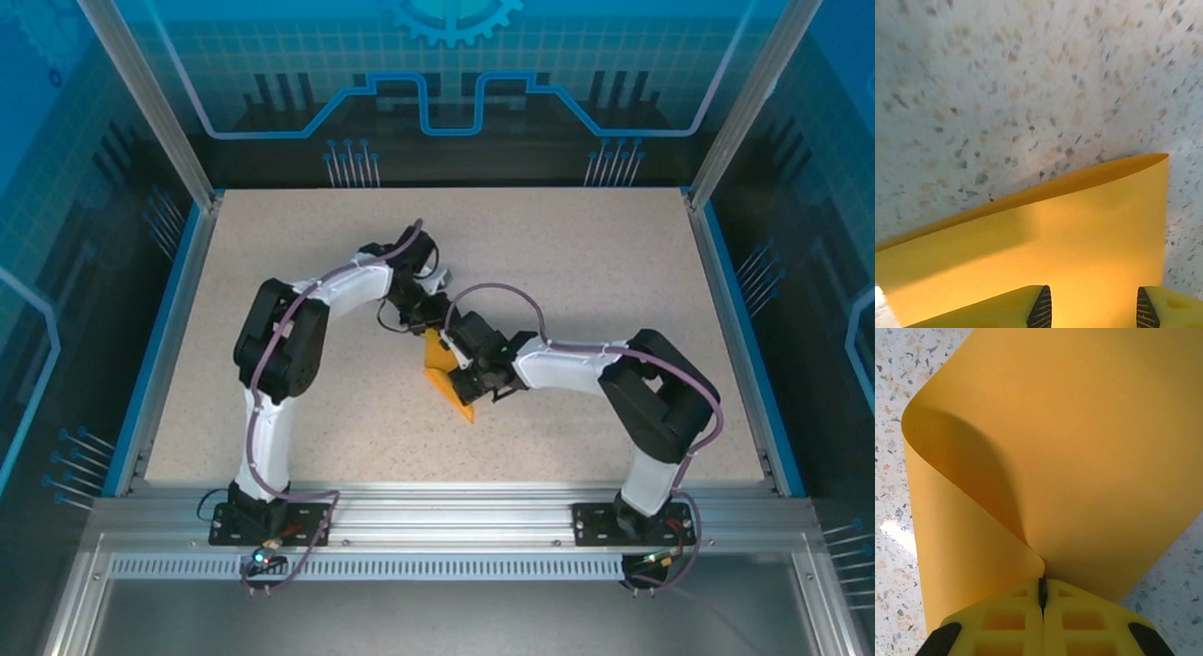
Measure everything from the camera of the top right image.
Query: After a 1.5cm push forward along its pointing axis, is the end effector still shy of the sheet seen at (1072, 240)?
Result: yes
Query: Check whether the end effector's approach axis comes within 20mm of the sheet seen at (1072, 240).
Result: yes
